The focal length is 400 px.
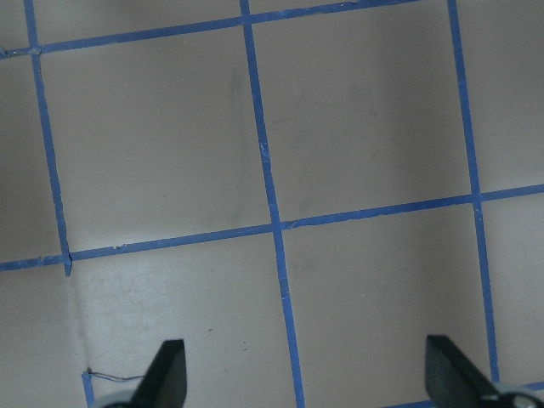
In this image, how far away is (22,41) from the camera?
44.5 centimetres

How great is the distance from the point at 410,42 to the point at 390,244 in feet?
0.768

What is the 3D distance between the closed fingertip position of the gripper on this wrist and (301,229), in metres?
0.305

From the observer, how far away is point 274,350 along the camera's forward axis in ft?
1.541

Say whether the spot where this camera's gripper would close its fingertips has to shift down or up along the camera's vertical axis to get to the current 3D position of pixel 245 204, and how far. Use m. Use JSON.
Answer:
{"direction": "up", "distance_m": 0.057}

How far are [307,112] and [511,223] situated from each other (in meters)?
0.275

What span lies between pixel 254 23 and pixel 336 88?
0.390 feet

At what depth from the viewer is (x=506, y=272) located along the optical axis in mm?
470

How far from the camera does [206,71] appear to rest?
45.1 centimetres

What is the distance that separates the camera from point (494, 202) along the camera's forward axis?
18.33 inches

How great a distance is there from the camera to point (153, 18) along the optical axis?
447mm

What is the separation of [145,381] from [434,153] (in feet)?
1.401

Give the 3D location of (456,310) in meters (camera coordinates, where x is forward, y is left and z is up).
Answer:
(0.471, -0.218, -0.127)

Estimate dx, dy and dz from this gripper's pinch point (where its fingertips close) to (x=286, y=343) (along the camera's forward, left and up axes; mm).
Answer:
(309, -4, -108)

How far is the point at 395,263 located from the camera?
46.7cm

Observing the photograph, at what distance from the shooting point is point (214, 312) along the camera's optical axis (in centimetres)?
46.6

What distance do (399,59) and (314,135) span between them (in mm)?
131

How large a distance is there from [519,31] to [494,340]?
0.367 m

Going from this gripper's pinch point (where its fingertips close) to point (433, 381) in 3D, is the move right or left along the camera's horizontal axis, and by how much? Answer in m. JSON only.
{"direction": "right", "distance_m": 0.044}

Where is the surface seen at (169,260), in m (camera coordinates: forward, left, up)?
(0.461, 0.121, -0.066)

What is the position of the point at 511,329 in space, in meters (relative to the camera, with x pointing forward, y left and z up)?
(0.474, -0.286, -0.151)

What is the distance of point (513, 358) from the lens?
47.6 centimetres
